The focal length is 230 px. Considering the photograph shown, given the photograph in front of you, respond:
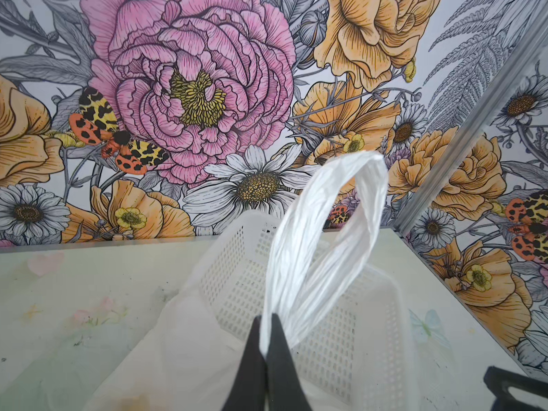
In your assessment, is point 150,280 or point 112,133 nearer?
point 112,133

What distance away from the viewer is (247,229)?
1.658 feet

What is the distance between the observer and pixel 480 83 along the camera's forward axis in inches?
23.01

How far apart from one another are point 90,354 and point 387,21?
0.723 m

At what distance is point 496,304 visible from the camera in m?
0.624

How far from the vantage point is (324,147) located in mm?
547

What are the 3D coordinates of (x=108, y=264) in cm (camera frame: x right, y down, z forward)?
(-32.8, 10.9, 45.0)

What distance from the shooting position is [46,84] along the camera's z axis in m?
0.322

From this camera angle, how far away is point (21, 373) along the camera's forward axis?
30.6 centimetres

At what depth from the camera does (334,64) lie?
442 mm

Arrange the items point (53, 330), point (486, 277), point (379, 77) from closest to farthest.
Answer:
point (53, 330)
point (379, 77)
point (486, 277)

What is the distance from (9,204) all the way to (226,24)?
48.7 centimetres

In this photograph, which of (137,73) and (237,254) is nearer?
(137,73)

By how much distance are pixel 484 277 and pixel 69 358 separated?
0.918 metres

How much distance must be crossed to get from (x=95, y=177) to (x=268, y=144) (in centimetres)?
34.2

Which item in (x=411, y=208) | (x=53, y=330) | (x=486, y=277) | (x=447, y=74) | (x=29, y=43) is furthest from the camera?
(x=411, y=208)

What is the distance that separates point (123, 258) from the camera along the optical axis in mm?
468

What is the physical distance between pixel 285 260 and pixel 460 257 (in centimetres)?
81.2

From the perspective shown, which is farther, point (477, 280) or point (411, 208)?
point (411, 208)

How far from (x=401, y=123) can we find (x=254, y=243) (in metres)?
0.456

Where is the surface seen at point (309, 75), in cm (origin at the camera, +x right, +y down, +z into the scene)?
(6.6, -23.4, 43.9)

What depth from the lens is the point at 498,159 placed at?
611mm

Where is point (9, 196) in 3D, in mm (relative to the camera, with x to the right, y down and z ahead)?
(-471, -14, 395)
